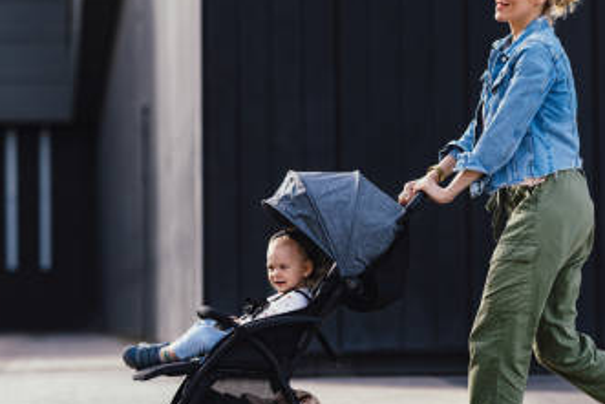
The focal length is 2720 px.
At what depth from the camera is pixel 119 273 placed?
39251 millimetres

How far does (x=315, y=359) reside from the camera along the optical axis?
53.2 ft

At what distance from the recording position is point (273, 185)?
54.8ft

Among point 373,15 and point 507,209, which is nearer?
point 507,209

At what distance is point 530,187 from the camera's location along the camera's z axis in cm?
811

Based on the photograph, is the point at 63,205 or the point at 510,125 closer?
the point at 510,125

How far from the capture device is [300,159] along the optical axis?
16678mm

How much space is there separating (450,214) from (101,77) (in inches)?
1191

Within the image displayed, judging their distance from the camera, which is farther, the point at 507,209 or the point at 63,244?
the point at 63,244

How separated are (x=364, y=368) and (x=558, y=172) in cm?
852

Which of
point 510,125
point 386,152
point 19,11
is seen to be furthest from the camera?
point 19,11

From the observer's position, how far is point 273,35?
55.0 ft

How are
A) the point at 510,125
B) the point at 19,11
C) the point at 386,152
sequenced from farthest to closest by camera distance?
the point at 19,11
the point at 386,152
the point at 510,125

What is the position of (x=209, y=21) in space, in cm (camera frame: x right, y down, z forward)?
(-57, -112, 1678)

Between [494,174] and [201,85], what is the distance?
28.1 ft

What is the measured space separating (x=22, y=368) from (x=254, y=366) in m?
13.3

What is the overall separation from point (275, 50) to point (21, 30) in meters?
32.5

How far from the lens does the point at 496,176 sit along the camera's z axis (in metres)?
8.30

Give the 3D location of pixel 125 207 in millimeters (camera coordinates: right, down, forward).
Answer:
(-2386, 74, 36644)

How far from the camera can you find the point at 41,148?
49731mm

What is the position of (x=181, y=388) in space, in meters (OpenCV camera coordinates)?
(-0.36, 0.56, 8.15)

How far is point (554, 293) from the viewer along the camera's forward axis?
27.0 ft

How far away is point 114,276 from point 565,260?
33626 mm
